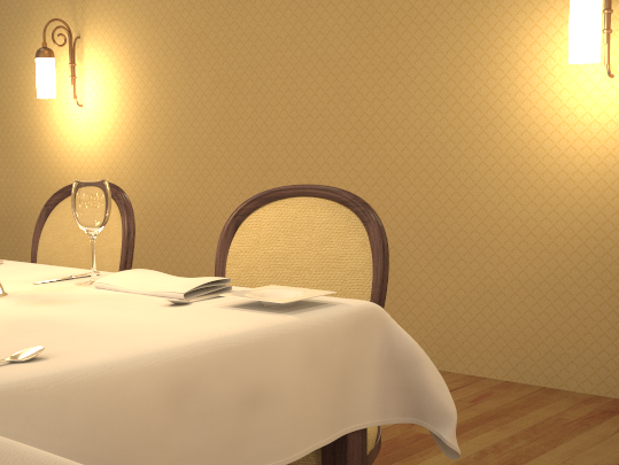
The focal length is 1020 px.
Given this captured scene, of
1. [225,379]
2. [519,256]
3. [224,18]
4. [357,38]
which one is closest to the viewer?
[225,379]

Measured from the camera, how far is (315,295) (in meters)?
1.88

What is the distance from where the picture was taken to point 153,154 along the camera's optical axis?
18.9ft

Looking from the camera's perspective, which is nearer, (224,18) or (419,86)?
(419,86)

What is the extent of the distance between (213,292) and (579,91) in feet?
8.49

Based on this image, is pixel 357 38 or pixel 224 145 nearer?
pixel 357 38

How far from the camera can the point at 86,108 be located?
20.0ft

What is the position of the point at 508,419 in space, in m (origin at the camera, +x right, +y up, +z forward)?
(0.74, -0.71, 3.89)

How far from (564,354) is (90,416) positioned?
10.7 ft

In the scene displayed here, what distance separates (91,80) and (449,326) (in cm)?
272

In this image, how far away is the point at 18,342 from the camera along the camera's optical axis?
5.11 ft

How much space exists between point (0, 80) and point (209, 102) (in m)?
1.90

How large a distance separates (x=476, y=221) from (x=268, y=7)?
1558 millimetres

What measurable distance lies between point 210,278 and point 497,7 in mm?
2748

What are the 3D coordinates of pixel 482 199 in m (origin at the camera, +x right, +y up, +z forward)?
(0.75, 0.14, 4.52)

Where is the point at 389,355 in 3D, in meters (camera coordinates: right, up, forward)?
(0.15, -0.24, 1.98)

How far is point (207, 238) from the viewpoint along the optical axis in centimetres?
555

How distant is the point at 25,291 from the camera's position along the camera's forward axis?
6.90ft

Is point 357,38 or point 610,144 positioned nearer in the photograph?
point 610,144

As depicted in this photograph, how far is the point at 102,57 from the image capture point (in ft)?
19.5

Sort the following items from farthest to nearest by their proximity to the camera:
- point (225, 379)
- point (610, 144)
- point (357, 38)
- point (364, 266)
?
point (357, 38), point (610, 144), point (364, 266), point (225, 379)

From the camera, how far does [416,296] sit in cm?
476

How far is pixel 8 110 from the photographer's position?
21.6ft
